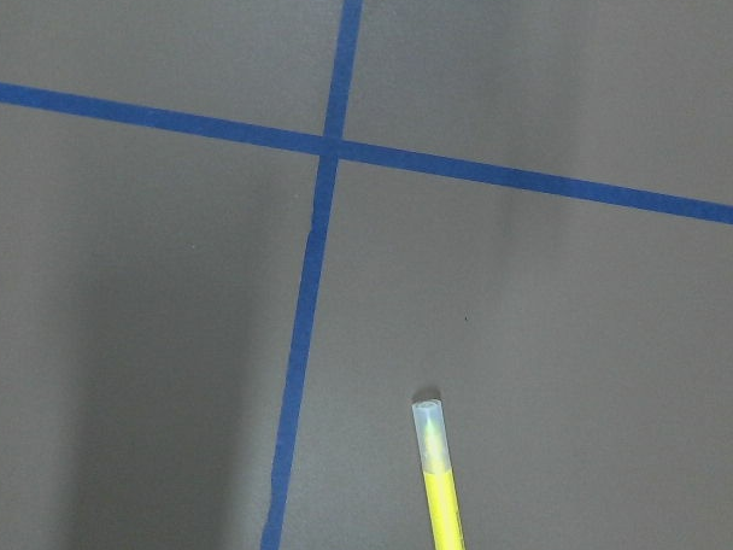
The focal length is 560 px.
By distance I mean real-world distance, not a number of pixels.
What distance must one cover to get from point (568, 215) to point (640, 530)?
0.181 m

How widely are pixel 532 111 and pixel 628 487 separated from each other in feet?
0.703

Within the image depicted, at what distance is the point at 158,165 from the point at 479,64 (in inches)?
6.96

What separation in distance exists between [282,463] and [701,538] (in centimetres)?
23.9

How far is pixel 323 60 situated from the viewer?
0.290 m

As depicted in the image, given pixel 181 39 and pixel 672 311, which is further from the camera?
pixel 672 311

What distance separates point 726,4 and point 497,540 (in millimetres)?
320

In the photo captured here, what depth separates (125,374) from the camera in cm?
29.3

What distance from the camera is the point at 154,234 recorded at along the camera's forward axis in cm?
29.0

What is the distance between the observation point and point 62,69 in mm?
284

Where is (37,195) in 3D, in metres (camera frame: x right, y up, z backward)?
(-0.169, 0.041, -0.286)

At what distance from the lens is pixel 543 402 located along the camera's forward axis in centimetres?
30.5

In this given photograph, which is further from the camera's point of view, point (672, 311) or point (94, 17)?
point (672, 311)

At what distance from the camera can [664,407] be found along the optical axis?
1.013ft

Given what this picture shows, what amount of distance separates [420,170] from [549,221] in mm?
75

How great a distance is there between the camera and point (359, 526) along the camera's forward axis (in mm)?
303

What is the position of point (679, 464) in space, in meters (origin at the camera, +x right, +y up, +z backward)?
(0.175, -0.106, -0.311)

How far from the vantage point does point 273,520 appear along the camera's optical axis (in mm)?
300

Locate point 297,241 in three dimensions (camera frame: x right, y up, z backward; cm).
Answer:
(-3.7, 1.8, -29.4)

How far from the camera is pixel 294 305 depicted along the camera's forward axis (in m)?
0.296
